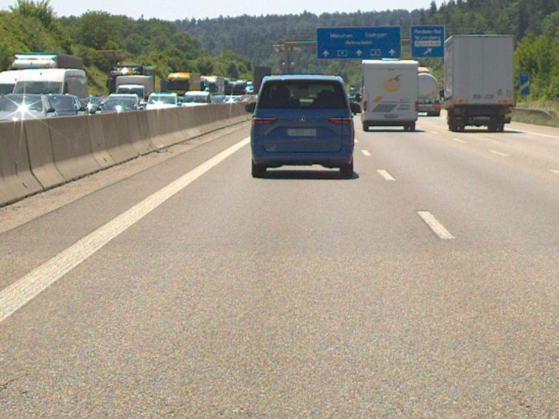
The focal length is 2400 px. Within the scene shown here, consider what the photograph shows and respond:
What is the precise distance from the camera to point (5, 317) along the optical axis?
52.6ft

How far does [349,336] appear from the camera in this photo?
1478 cm

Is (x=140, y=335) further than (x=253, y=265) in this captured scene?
No

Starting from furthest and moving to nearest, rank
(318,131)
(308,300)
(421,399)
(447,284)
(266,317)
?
(318,131)
(447,284)
(308,300)
(266,317)
(421,399)

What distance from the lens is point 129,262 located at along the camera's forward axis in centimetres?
2092

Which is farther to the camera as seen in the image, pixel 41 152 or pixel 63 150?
pixel 63 150

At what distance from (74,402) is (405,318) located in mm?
4773

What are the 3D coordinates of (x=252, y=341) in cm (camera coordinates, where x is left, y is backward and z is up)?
(17, -1449, -79)

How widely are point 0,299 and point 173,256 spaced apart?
458 cm

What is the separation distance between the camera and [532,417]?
11.1 m

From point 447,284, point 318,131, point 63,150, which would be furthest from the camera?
point 318,131

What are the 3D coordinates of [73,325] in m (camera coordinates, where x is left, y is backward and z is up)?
(1.32, -15.53, -0.74)

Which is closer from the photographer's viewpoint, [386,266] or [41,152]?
[386,266]

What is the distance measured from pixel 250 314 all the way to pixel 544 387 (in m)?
4.24

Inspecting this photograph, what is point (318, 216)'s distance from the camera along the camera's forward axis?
93.0ft

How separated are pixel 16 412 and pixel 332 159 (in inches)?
1239

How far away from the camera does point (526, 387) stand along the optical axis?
483 inches

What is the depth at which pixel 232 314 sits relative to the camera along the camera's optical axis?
53.2ft

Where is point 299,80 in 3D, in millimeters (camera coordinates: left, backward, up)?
(-354, -41978, 2251)

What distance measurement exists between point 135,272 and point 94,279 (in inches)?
29.9

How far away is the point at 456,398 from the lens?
1185cm

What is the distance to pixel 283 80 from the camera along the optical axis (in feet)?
138

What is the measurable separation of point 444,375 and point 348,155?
29179 millimetres
